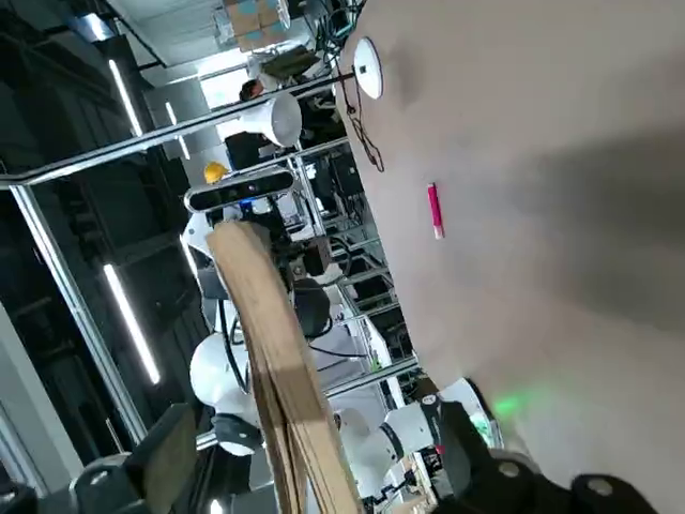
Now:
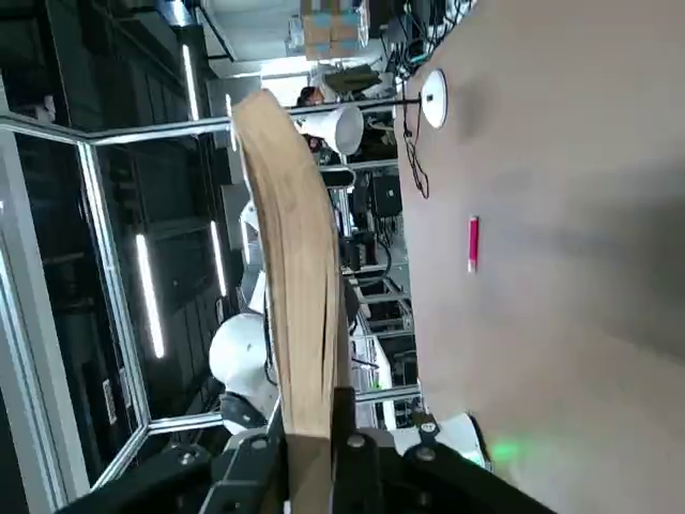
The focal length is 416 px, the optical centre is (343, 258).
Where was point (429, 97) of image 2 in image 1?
[362, 69]
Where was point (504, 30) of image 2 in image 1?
out of view
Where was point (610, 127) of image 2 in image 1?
[541, 68]
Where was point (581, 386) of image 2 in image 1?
[564, 334]
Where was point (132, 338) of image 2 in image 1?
[117, 374]
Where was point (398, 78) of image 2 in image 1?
[330, 54]
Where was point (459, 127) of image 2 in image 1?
[398, 94]
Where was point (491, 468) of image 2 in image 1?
[498, 428]
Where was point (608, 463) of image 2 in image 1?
[602, 404]
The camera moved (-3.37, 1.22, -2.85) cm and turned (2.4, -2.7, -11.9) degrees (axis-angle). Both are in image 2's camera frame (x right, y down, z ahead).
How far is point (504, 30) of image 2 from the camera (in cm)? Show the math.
Same point in image 1: out of view, so can't triangulate
Depth ≈ 67.5 cm
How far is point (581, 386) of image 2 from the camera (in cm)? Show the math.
Same point in image 1: (564, 334)
Lens distortion: small
With the camera's turn undone = (564, 334) rotated by (-2.4, 2.7, 11.9) degrees = (569, 402)
Parallax in y = 402 − 386 = 16 px
Pixels from centre = 402 − 258 = 144 px
Depth = (focal length × move down − pixels from centre × move ahead) / parallax = (416 × 1.22 − 144 × (-2.85)) / 16 = (507.52 − (-410.4)) / 16 = 917.92 / 16 = 57.4 cm
